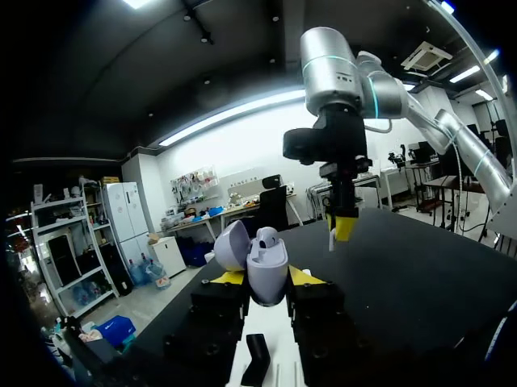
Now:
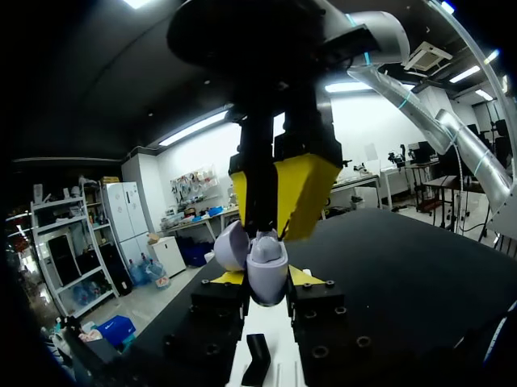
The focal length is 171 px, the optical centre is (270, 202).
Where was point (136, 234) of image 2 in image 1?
[136, 234]
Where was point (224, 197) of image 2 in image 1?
[225, 197]
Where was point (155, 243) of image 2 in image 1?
[155, 243]
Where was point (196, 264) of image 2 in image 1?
[196, 264]
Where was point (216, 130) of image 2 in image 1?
[217, 130]
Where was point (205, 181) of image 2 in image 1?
[205, 181]
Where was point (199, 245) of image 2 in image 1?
[199, 245]
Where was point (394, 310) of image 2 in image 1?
[395, 310]
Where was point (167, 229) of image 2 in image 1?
[167, 229]
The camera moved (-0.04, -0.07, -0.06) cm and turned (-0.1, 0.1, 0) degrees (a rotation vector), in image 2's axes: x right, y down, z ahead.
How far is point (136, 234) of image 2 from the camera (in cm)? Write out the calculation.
Same point in image 1: (136, 234)
Lens distortion: too large to triangulate
Depth ≈ 247.0 cm
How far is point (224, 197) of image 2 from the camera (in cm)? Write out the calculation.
Same point in image 1: (225, 197)
Lens distortion: small
With the camera's turn undone = (225, 197) rotated by (0.1, -0.1, 0) degrees = (225, 197)
Parallax in x = 225 − 224 = 1 px, too small to triangulate
Depth ≈ 326.0 cm
